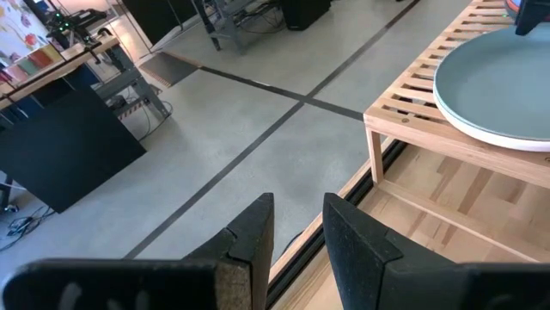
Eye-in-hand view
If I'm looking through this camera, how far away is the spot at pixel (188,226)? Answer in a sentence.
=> The distance between the lens and the spot at pixel (188,226) is 177.1 cm.
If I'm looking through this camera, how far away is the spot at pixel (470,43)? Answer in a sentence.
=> The distance between the lens and the spot at pixel (470,43) is 34.4 cm.
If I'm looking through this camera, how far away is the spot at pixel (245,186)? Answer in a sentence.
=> The distance between the lens and the spot at pixel (245,186) is 185.9 cm.
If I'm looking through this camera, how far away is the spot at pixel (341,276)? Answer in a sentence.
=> The distance between the lens and the spot at pixel (341,276) is 8.4 cm.
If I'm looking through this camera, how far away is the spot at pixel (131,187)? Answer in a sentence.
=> The distance between the lens and the spot at pixel (131,187) is 227.1 cm.
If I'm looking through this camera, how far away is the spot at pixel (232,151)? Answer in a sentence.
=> The distance between the lens and the spot at pixel (232,151) is 217.0 cm.
